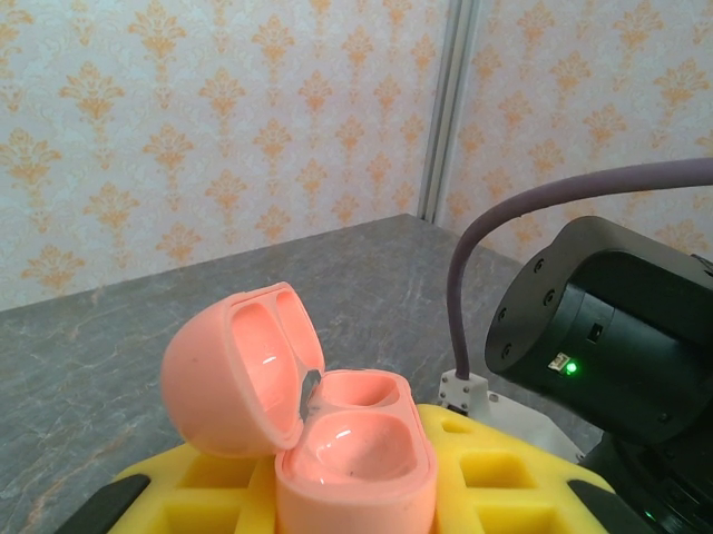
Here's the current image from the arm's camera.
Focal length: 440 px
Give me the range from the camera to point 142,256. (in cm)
55.1 centimeters
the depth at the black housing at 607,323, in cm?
14.5 centimeters
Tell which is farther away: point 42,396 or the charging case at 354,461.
Point 42,396
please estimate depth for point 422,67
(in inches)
29.0 inches
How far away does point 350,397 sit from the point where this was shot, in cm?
8.8 centimeters
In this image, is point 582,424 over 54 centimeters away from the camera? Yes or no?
No
